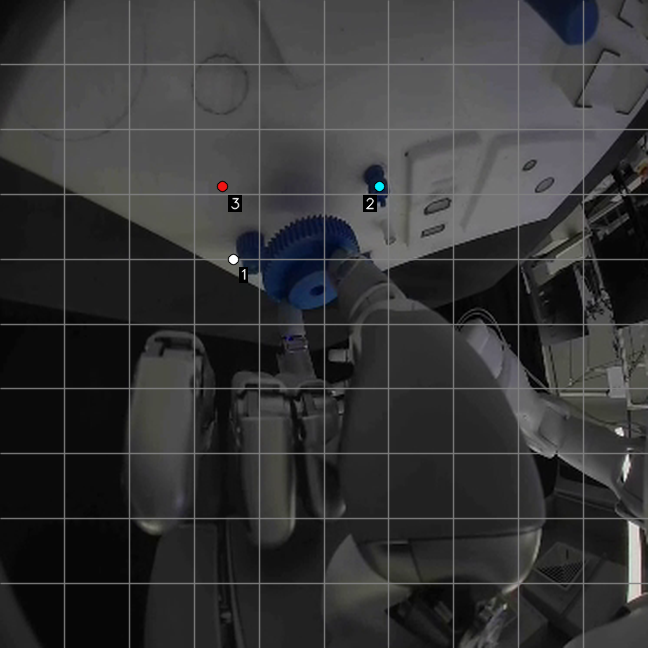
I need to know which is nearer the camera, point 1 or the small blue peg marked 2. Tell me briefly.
The small blue peg marked 2, I think.
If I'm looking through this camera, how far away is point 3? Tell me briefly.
Roughly 4.8 inches.
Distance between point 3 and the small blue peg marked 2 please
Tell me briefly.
approx 3.7 inches
